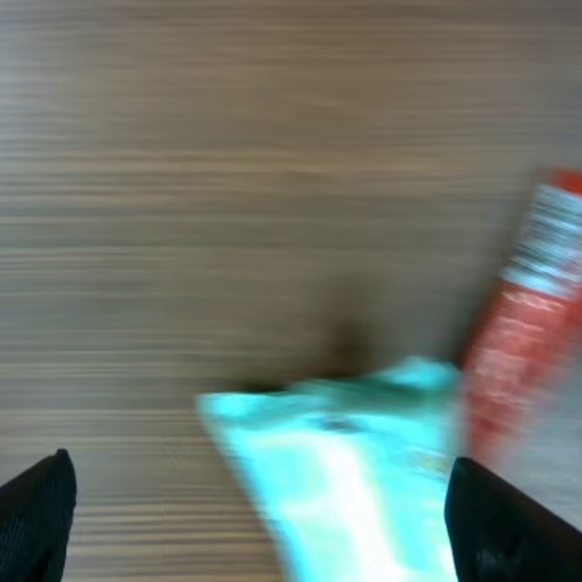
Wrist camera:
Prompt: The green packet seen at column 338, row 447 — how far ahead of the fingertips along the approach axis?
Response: I'd say 2.5 inches.

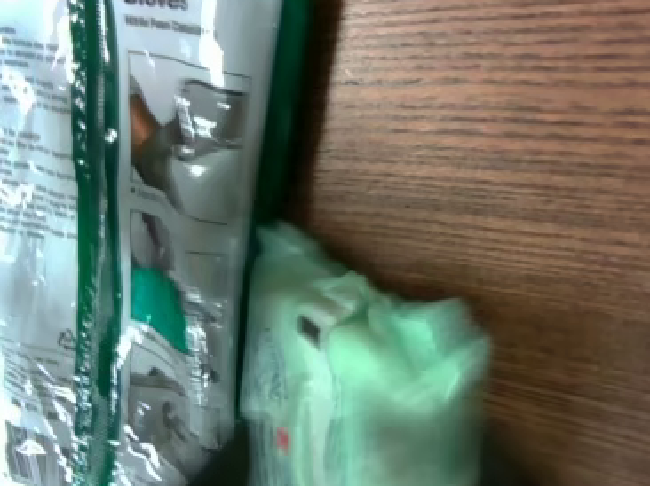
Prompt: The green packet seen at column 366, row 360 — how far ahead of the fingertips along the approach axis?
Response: I'd say 1.1 inches.

